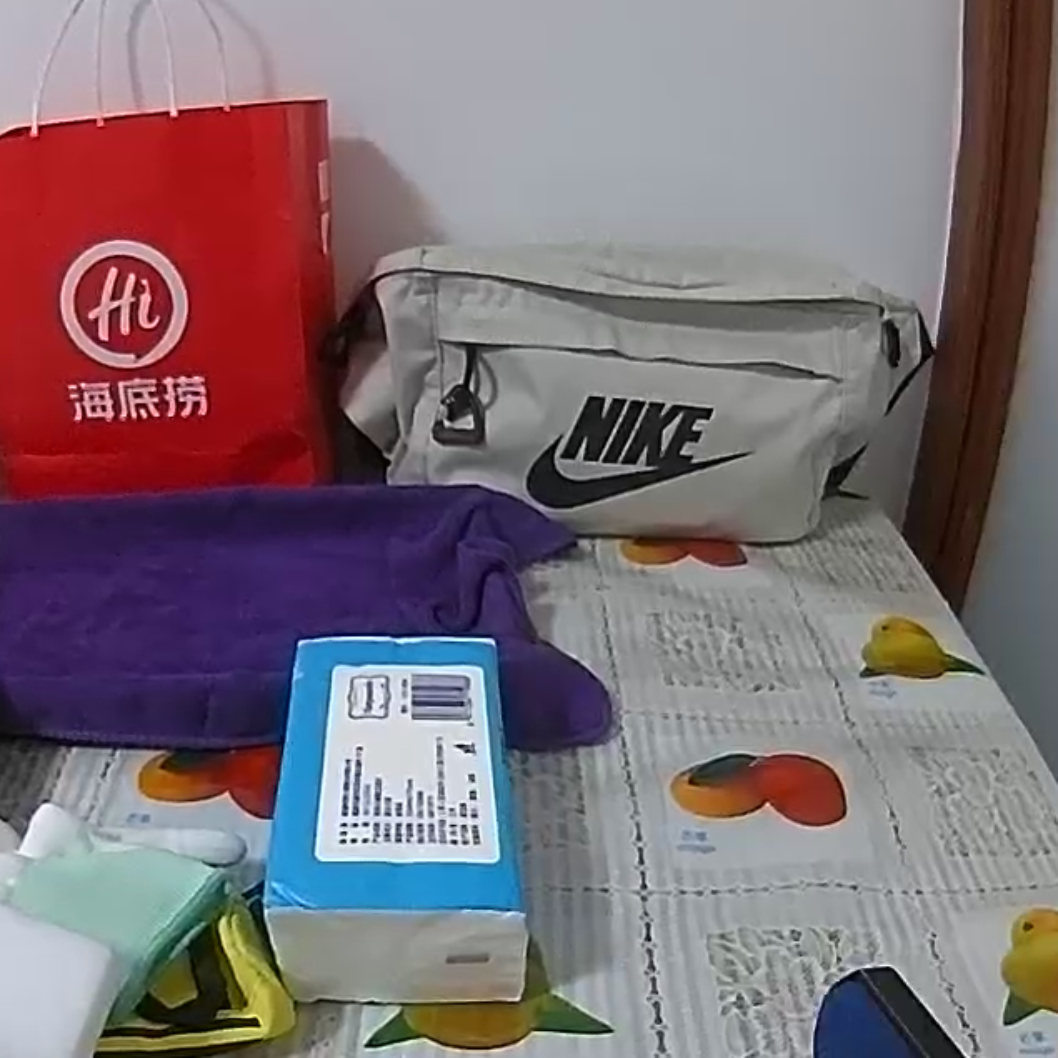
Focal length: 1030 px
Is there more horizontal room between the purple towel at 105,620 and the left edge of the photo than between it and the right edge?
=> no
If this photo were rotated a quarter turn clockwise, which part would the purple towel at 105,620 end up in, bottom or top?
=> top
